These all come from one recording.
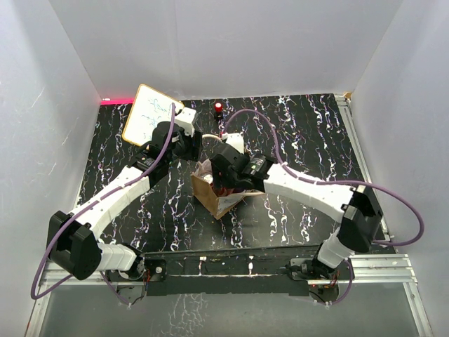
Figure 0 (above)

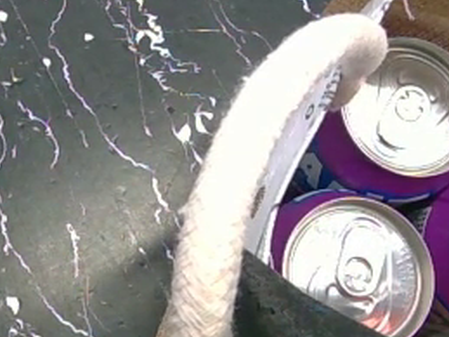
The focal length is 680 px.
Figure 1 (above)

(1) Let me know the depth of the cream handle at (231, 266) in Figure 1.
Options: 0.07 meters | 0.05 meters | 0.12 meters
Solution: 0.12 meters
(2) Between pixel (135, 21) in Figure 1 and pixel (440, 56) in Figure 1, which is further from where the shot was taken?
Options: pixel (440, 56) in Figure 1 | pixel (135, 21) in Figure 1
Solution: pixel (135, 21) in Figure 1
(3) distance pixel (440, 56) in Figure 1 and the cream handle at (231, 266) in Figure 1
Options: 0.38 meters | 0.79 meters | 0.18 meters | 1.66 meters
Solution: 0.18 meters
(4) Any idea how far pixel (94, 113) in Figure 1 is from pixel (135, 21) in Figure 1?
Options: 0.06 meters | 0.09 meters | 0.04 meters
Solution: 0.06 meters
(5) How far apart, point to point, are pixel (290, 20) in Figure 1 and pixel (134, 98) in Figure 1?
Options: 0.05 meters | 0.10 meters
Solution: 0.10 meters
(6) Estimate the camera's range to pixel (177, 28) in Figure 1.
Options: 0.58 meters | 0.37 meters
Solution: 0.37 meters
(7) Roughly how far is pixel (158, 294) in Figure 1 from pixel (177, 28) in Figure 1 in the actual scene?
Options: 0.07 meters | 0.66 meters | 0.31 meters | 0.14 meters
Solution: 0.14 meters
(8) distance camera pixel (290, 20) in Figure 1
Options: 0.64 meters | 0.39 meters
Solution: 0.39 meters
